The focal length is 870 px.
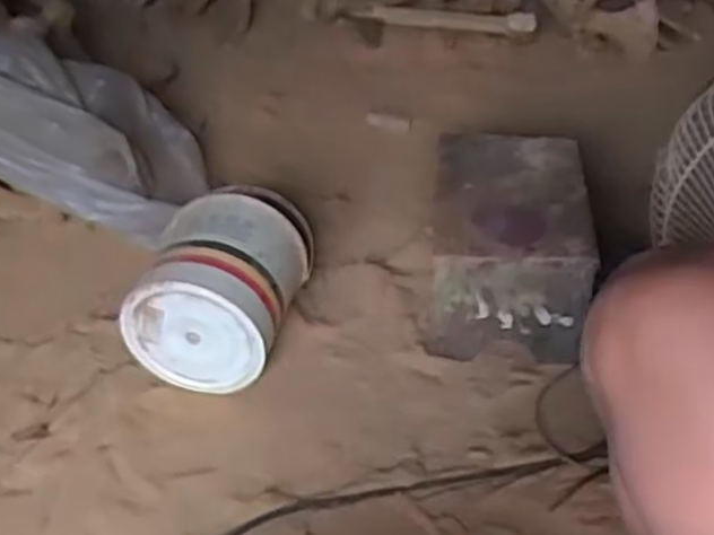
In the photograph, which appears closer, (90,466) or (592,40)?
(90,466)

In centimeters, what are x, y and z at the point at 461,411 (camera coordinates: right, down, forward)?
(12.5, 17.2, 103.6)

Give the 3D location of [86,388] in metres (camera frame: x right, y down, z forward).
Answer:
(-0.321, 0.144, 1.044)

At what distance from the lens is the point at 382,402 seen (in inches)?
41.59

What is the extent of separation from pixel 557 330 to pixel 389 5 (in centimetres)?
84.9

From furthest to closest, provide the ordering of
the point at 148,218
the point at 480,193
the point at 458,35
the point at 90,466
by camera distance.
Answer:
the point at 458,35 → the point at 148,218 → the point at 480,193 → the point at 90,466

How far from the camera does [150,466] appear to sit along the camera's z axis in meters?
0.96

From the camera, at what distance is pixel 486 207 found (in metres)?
1.10

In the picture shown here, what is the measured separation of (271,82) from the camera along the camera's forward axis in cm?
157.8

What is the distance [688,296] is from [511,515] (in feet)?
1.85

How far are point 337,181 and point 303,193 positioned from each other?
5.8cm

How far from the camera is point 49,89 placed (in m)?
1.23

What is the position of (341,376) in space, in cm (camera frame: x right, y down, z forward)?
(-1.9, 13.6, 108.6)

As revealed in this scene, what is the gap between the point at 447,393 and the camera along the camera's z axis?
3.474 feet

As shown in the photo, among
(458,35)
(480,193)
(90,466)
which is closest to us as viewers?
(90,466)

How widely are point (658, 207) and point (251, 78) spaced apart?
3.342ft

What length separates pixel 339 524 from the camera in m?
0.91

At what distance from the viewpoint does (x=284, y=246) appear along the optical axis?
1.06 m

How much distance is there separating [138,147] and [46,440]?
1.564 ft

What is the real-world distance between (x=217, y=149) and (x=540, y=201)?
0.62 meters

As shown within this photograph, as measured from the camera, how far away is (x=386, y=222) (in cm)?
134.9

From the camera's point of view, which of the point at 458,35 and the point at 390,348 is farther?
the point at 458,35

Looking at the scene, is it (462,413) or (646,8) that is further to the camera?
(646,8)
